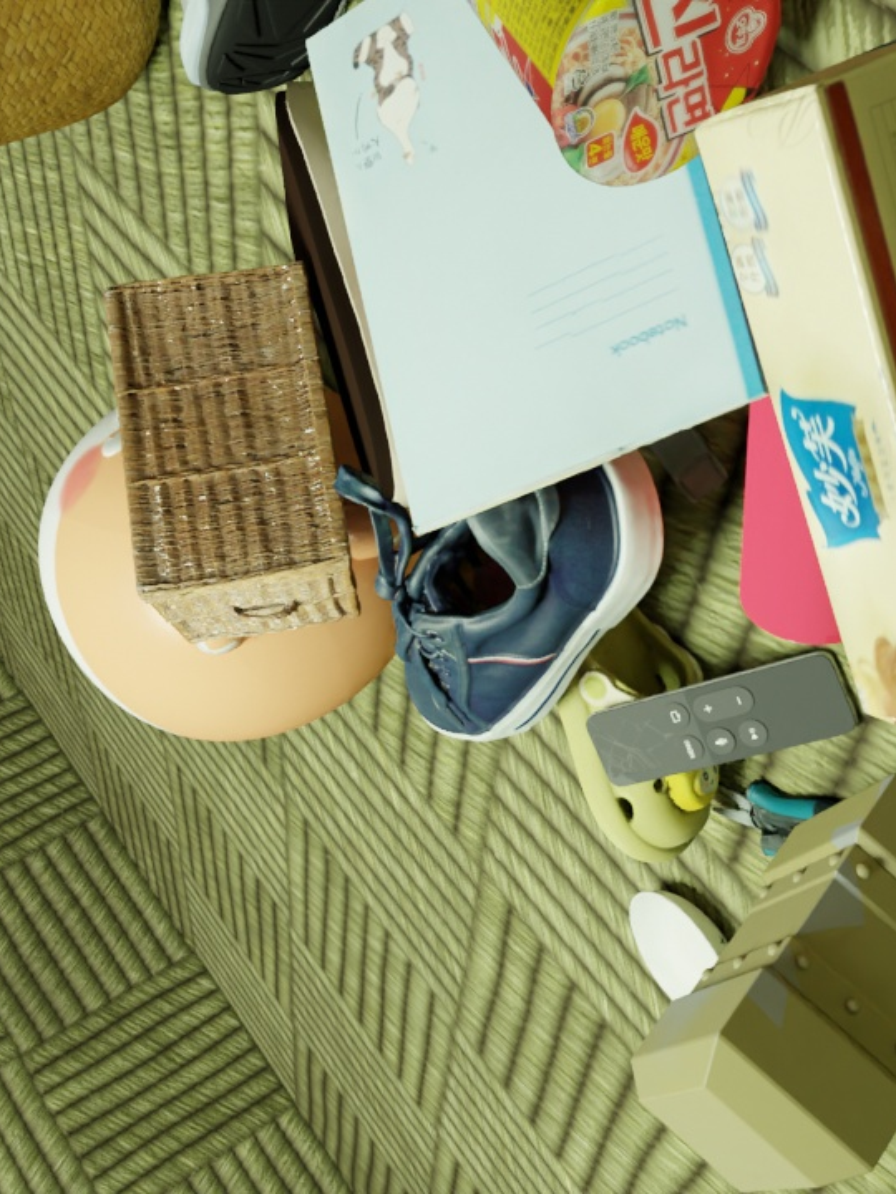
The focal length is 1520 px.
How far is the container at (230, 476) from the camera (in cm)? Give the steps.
Opposite edges: (191, 276), (249, 638)
Real size ≈ 20.9 cm
Size in pixels = sqrt((249 - 191)^2 + (638 - 276)^2) = 367 px
Depth = focal length * real size / size in pixels = 1520 * 20.9 / 367 = 86.6 cm
